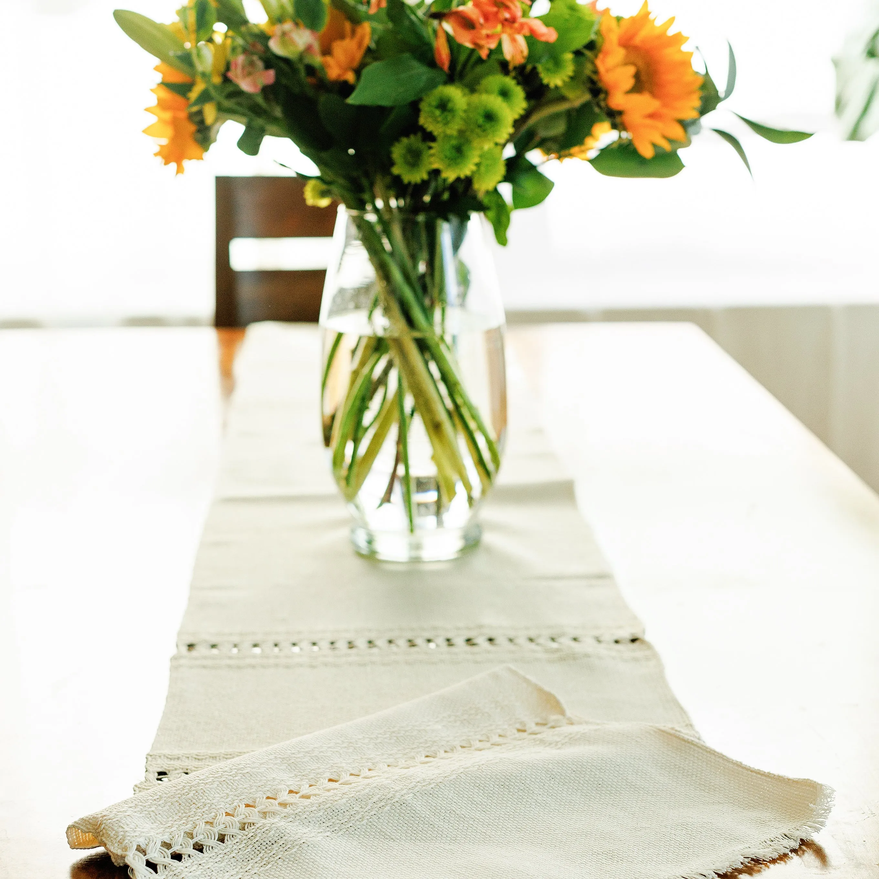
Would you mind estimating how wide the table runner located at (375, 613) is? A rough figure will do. 0.3m
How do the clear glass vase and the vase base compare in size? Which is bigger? the clear glass vase
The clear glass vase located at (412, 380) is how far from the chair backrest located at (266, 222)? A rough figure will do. 1.0m
